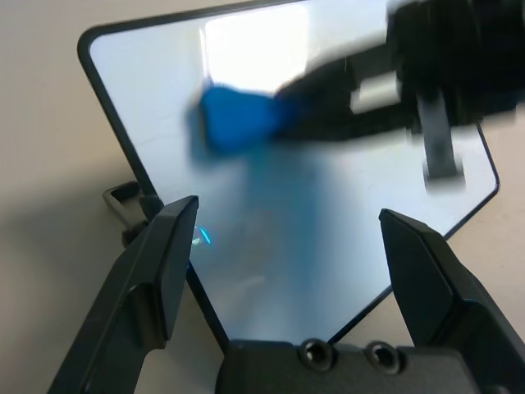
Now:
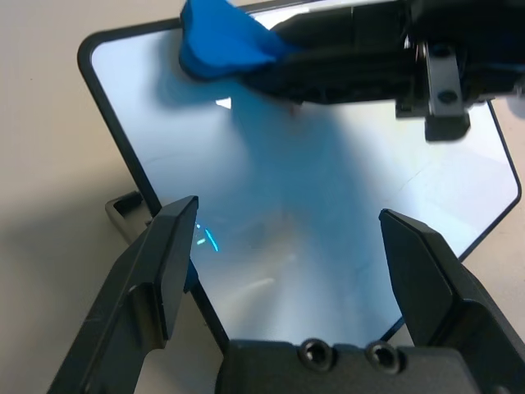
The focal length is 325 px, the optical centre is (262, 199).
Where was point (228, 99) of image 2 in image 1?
moved
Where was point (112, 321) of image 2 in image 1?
on the gripper
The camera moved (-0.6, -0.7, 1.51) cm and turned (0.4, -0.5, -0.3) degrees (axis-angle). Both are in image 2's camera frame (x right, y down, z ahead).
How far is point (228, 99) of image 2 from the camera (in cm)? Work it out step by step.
Same point in image 1: it moved, so can't triangulate
Depth: about 15.8 cm
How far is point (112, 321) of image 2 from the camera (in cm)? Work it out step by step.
Same point in image 1: it moves with the camera, so can't triangulate
Depth: about 6.7 cm
